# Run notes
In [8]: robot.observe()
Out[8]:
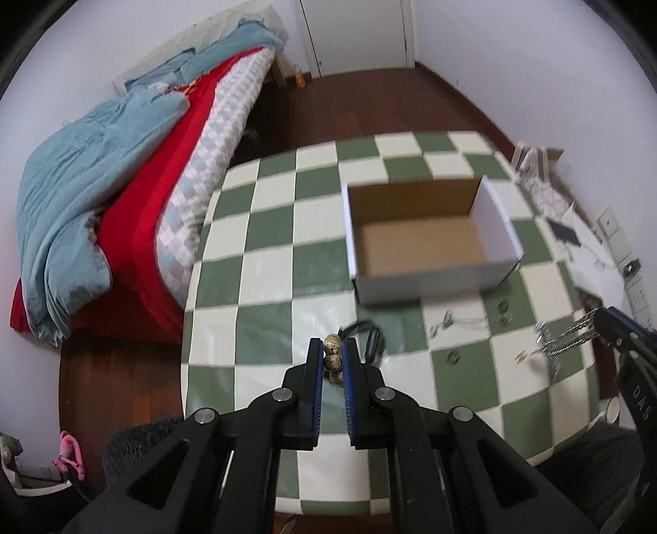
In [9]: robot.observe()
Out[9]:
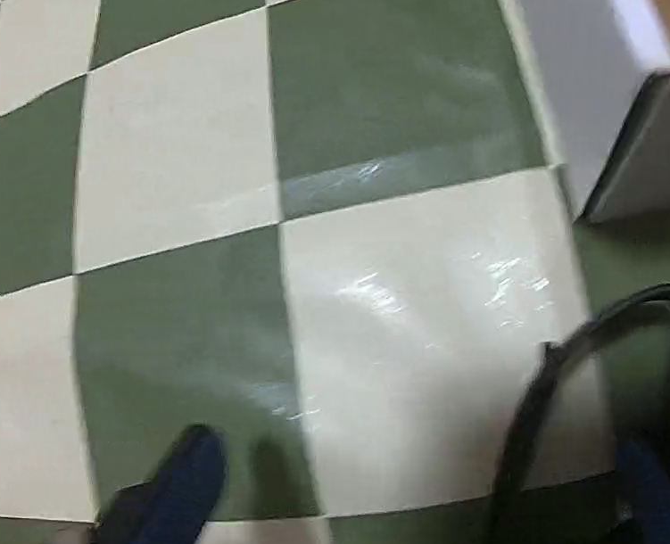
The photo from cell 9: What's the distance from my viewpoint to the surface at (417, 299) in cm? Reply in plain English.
Estimated at 13.6 cm.

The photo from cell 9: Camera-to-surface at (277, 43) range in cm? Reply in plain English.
About 16.5 cm.

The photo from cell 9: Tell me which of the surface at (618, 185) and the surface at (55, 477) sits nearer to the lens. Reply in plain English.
The surface at (618, 185) is closer to the camera.

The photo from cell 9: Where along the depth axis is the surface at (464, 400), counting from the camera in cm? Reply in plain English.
The camera is 12.8 cm from the surface at (464, 400).

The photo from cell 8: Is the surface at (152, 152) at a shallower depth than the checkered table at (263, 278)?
no

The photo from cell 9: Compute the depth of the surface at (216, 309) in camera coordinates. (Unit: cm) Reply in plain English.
About 15.0 cm.

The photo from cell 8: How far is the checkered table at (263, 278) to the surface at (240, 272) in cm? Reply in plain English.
About 4.0 cm.

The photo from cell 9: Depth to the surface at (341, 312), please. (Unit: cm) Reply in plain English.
Its depth is about 14.1 cm.

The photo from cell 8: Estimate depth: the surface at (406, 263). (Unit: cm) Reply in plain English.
The camera is 29.5 cm from the surface at (406, 263).

